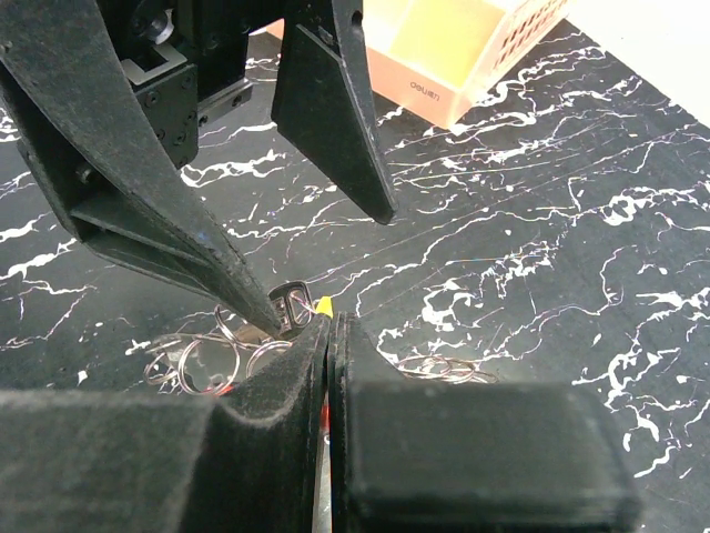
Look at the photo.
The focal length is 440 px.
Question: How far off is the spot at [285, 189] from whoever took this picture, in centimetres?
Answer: Estimated at 35.3 cm.

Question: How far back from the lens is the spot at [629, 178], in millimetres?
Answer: It's roughly 396 mm from the lens.

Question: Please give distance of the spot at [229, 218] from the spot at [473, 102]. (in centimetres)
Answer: ~26.0 cm

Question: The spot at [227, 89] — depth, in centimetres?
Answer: Somewhere near 18.6 cm.

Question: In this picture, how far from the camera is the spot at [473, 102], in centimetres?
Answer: Approximately 42.2 cm.

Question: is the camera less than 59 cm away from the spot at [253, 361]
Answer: Yes.

